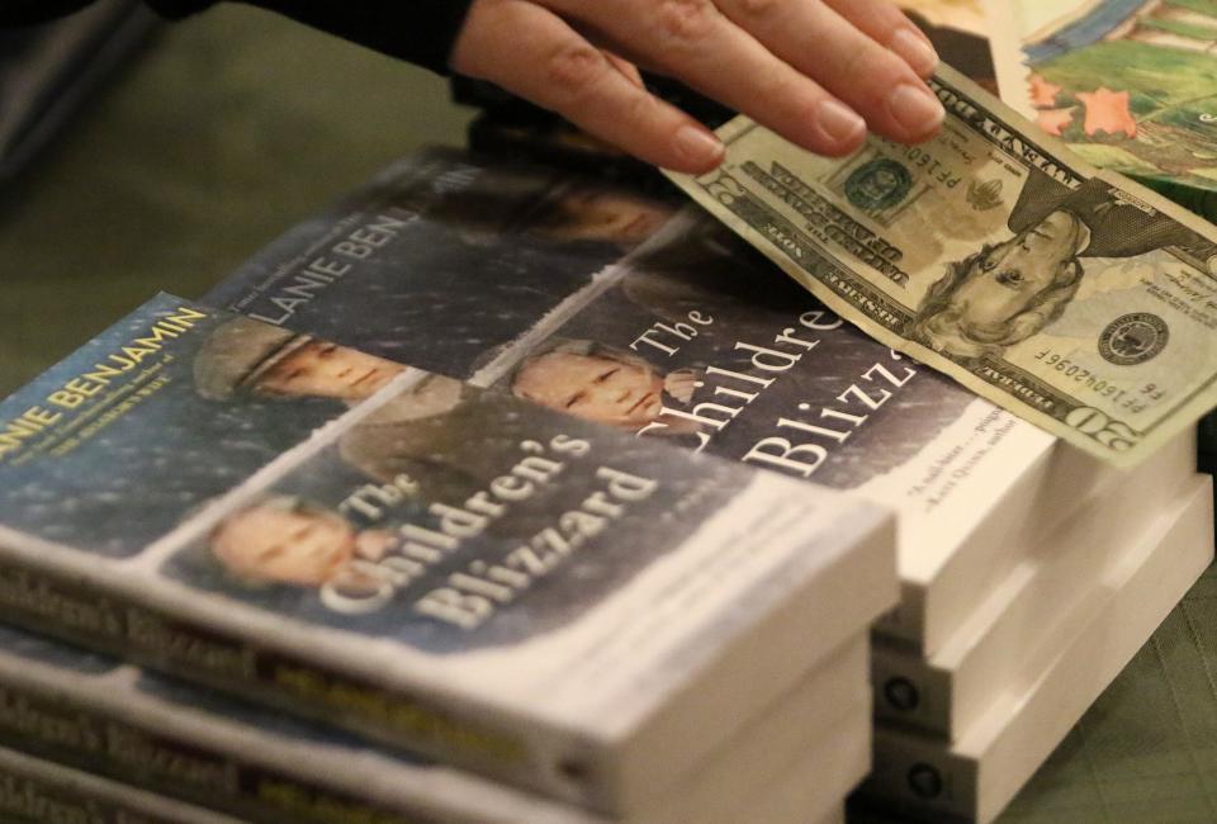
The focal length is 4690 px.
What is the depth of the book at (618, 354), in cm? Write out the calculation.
Edge pixels: (341, 204), (1032, 549)
Real size: about 18.3 cm
Apparent size = sqrt((1032 - 341)^2 + (549 - 204)^2) = 772 px
Depth = focal length * real size / apparent size = 4690 * 18.3 / 772 = 111.2 cm
